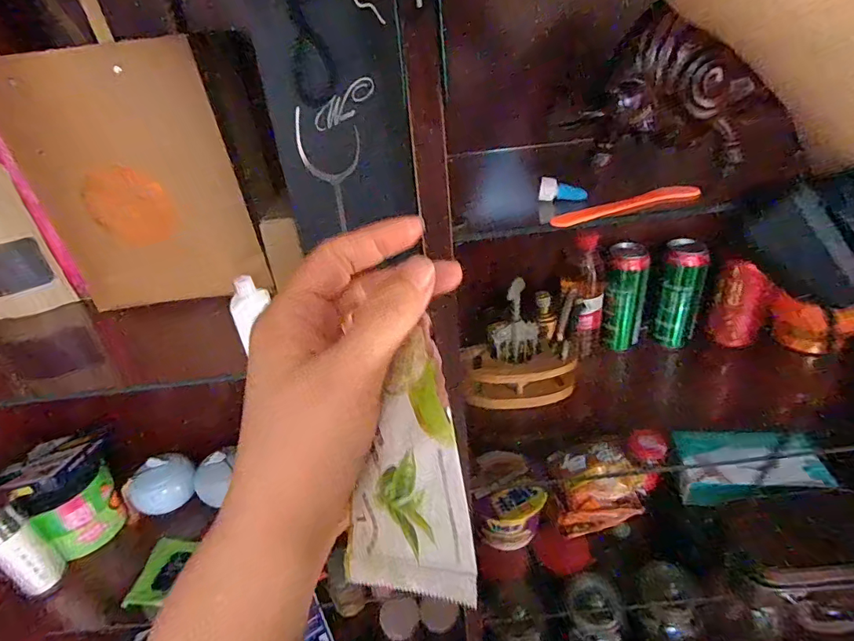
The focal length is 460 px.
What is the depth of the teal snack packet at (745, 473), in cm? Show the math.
Endpoints: (678, 480), (837, 481)
Physical size ≈ 26.9 cm
Apparent size = √((837 − 678)² + (481 − 480)²) = 159 px
Depth = focal length × physical size / apparent size = 460 × 26.9 / 159 = 77.8 cm
